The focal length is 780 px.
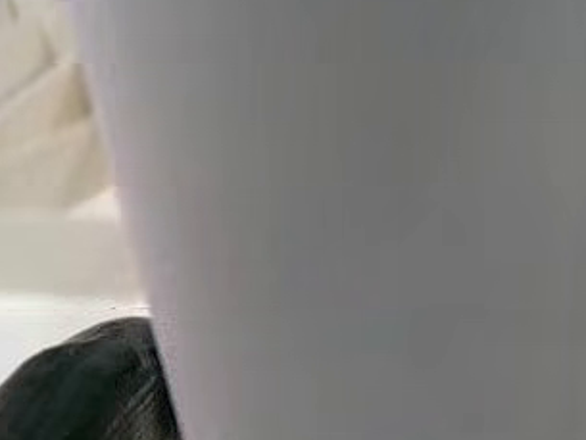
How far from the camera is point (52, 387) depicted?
0.232 feet

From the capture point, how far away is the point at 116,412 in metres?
0.072

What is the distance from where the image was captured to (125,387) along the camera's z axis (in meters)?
0.074

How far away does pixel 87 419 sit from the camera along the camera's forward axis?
2.71 inches

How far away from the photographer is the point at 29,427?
0.066 meters

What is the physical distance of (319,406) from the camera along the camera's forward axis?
6.0 cm
